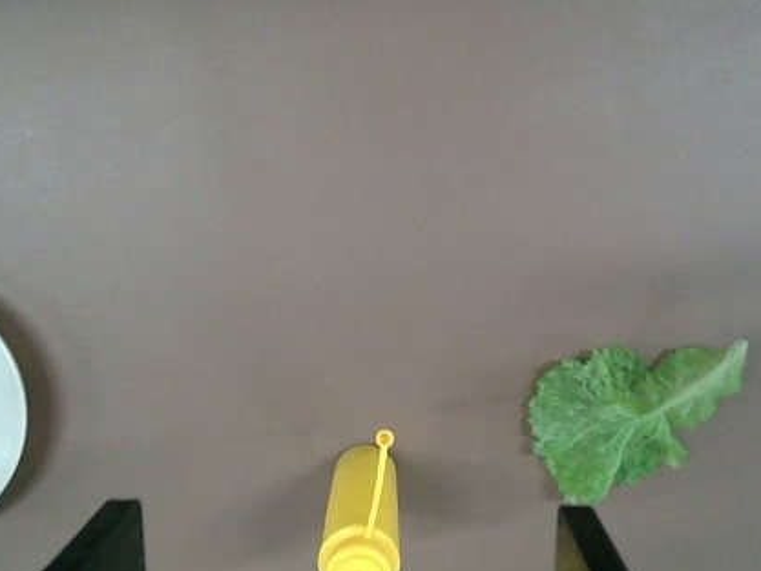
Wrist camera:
(1) If this photo were flipped left to right, which half would the leaf appear in, right or left?
Solution: Left
(2) Which half of the picture would contain the leaf, left or right, after a flip that keeps the top and bottom edges where they are?
Solution: Left
